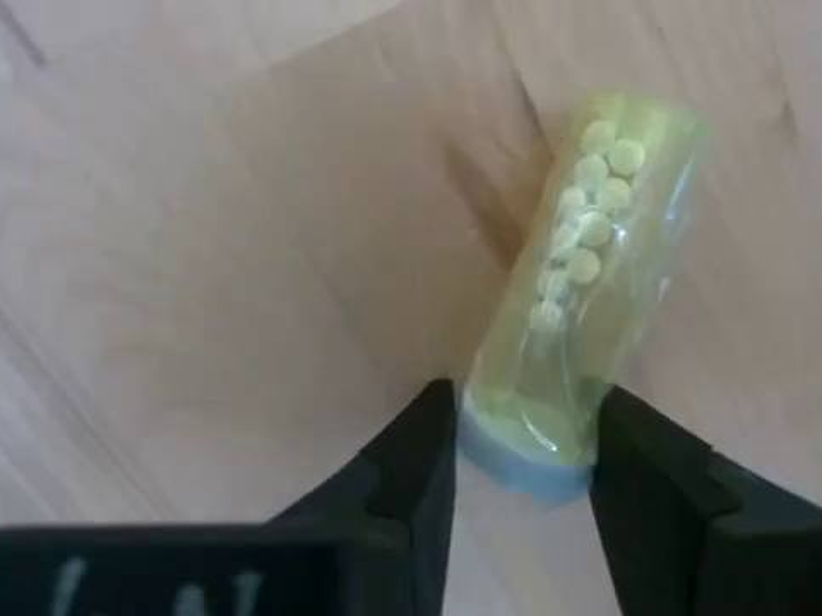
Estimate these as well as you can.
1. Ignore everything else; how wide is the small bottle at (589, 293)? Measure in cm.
I'd put it at 3 cm.
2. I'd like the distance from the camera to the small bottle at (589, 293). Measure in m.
The depth is 0.10 m.
